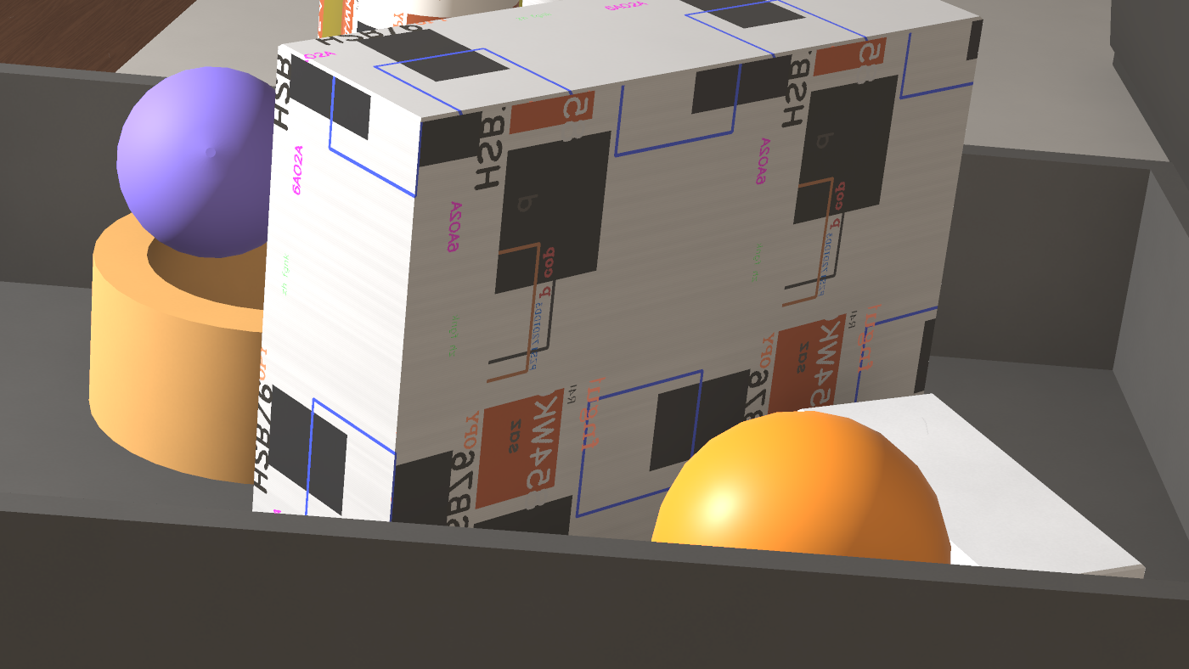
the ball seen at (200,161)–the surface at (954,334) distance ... 10.6 inches
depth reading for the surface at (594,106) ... 28.8 inches
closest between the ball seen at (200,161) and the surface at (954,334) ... the ball seen at (200,161)
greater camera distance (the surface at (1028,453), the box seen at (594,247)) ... the surface at (1028,453)
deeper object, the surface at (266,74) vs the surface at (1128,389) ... the surface at (266,74)
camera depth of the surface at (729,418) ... 32.0 inches
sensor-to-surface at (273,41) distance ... 47.0 inches
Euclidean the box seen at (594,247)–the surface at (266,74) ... 17.1 inches
